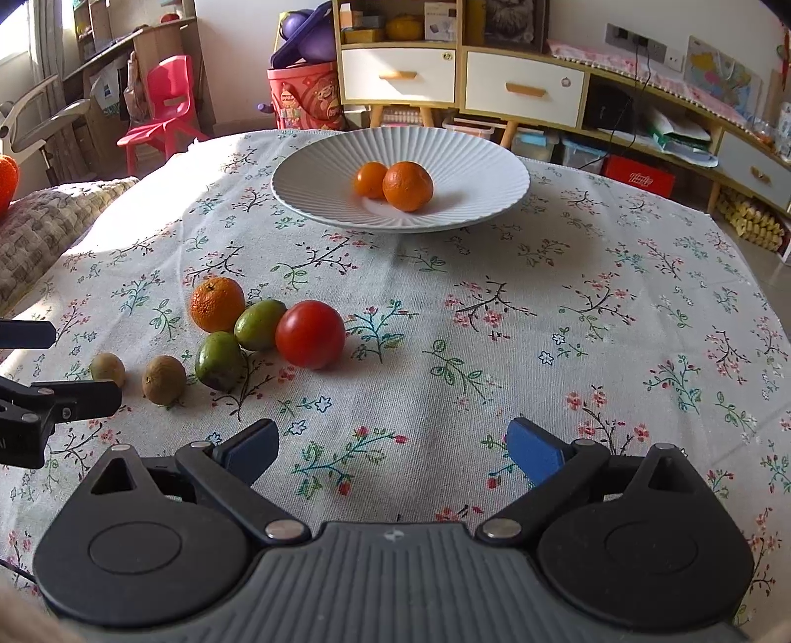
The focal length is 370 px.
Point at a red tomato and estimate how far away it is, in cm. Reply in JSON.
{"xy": [311, 331], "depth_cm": 17.5}
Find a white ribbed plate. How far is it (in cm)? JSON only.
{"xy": [479, 179], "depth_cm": 28.8}
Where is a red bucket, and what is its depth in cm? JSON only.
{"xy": [306, 92], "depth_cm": 100.9}
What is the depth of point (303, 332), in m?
0.175
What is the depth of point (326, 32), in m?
0.866
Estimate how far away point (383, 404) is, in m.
0.176
